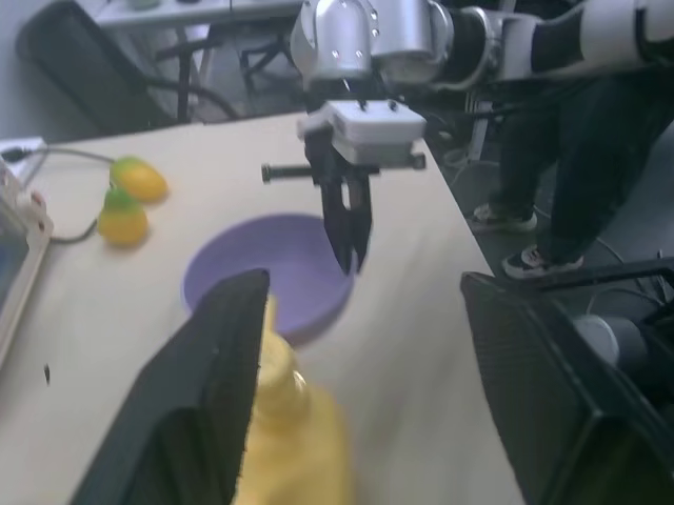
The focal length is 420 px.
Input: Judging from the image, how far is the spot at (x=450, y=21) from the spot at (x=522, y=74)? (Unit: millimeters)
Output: 90 millimeters
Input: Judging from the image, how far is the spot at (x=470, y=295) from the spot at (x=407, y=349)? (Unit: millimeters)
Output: 306 millimeters
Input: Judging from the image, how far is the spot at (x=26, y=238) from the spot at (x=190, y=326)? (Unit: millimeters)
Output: 538 millimeters
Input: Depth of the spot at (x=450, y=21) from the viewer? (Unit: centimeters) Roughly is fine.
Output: 32 centimeters
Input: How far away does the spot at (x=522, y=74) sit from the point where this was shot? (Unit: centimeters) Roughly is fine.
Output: 37 centimeters
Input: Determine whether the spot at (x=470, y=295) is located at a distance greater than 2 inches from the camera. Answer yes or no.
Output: yes
